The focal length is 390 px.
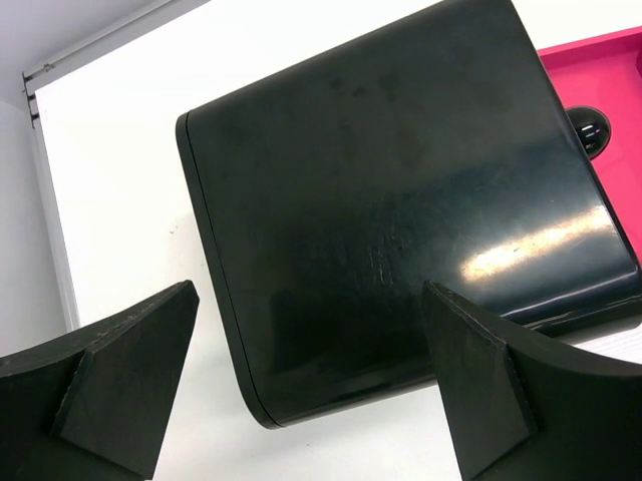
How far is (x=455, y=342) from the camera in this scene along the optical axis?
4.46 inches

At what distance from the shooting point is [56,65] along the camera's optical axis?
0.515 meters

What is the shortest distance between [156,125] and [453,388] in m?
0.442

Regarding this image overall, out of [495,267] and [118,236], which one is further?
[118,236]

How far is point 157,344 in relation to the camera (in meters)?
0.115

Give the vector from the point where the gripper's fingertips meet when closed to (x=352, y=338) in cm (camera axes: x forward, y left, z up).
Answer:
(3.8, -2.0, -2.8)

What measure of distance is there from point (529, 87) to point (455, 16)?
0.178 feet

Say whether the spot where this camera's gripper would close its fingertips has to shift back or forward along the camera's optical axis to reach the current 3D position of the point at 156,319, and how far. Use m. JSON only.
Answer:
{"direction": "back", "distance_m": 0.035}

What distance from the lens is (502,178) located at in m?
0.182

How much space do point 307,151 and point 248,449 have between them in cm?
30.4

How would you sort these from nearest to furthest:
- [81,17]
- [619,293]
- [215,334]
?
1. [619,293]
2. [215,334]
3. [81,17]

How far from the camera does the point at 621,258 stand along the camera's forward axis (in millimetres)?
167

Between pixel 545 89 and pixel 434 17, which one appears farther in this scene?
pixel 434 17

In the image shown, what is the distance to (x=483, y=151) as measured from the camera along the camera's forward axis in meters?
0.186

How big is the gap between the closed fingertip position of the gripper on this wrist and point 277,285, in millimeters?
53

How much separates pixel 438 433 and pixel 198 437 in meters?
0.231

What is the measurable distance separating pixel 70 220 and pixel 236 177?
35.1 cm

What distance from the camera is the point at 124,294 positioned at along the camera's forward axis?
427 millimetres

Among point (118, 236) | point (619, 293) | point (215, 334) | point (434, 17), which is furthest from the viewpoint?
point (118, 236)

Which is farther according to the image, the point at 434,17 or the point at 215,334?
the point at 215,334

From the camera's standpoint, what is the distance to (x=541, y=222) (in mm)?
176

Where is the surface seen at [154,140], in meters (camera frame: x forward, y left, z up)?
(0.446, 0.194, 0.114)

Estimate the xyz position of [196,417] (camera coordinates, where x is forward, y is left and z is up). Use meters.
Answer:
(0.389, 0.128, -0.176)

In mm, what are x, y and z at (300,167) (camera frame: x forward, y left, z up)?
(205, 13, 38)

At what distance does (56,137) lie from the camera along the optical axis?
482mm

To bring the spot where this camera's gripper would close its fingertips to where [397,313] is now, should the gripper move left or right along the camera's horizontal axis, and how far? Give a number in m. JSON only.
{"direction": "right", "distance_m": 0.041}

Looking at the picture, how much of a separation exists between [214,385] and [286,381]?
0.229 m
